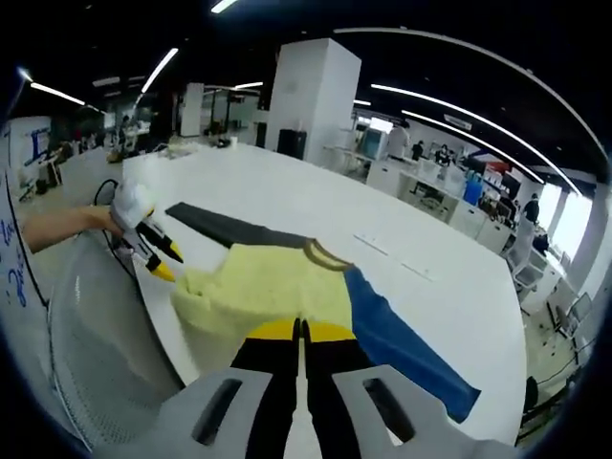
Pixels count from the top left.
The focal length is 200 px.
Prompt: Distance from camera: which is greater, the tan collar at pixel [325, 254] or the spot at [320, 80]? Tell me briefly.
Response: Looks like the spot at [320, 80].

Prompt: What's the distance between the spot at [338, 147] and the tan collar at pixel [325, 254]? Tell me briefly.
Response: It comes to 8 ft.

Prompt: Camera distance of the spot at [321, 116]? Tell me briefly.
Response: About 9 ft.

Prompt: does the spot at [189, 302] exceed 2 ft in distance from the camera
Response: No.

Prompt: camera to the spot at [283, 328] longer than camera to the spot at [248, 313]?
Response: No.

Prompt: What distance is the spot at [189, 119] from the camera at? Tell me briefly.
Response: 17 ft from the camera.

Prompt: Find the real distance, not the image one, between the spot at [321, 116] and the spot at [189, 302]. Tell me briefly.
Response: Approximately 10 ft.

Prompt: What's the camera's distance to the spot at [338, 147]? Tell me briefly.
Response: Somewhere near 9 ft.

